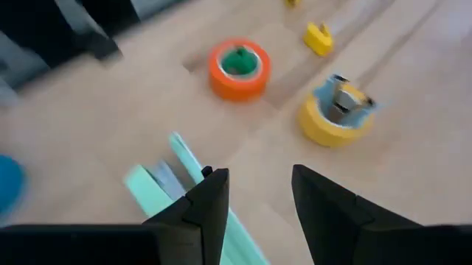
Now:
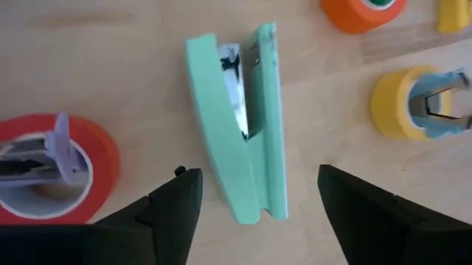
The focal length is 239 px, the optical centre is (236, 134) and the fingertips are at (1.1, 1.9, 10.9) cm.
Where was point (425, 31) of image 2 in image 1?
[310, 60]
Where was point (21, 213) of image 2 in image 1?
out of view
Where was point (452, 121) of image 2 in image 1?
[360, 107]
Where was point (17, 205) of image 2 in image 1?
out of view
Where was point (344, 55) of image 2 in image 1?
[258, 114]
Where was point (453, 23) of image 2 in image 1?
[323, 45]
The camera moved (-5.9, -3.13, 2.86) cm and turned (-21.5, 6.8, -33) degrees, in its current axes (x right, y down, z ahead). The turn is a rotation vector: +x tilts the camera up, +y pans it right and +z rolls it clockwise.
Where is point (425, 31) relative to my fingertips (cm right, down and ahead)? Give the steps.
Same point in image 1: (310, 60)
Lens distortion: small
With the camera's turn undone = (310, 60) rotated by (21.5, -6.8, 33) degrees = (349, 11)
Shift in x = 349 - 425 = -76 px
Pixels from centre = 349 - 236 = 113 px
Depth = (focal length * move right - pixels from centre * move ahead) / shift = (239 * (-5.9) - 113 * 2.86) / (-76) = (-1410.1 - 323.18) / (-76) = -1733.28 / (-76) = 22.8 cm
Right of the camera ≈ 18.2 cm
Down from the camera ≈ -10.0 cm
From the fingertips = (right, down, depth) - fingertips = (18.2, -10.0, 22.8) - (1.1, 1.9, 10.9) = (17.1, -11.9, 11.9) cm
Is that point where the fingertips would close? no
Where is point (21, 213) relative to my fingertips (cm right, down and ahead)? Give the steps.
Same point in image 1: out of view, so can't triangulate
Depth ≈ 10.2 cm
Right of the camera = (x - centre x) * depth / focal length = (21 - 236) * 10.2 / 239 = -9.2 cm
Down from the camera = (y - centre y) * depth / focal length = (213 - 134) * 10.2 / 239 = 3.4 cm
From the fingertips = (right, down, depth) - fingertips = (-9.2, 3.4, 10.2) - (1.1, 1.9, 10.9) = (-10.3, 1.5, -0.7) cm
Is that point where the fingertips would close? no
